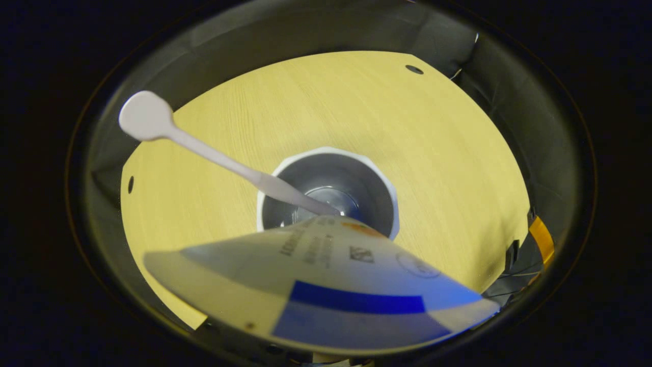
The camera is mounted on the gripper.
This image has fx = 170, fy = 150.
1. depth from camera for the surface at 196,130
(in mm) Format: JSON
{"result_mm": 251}
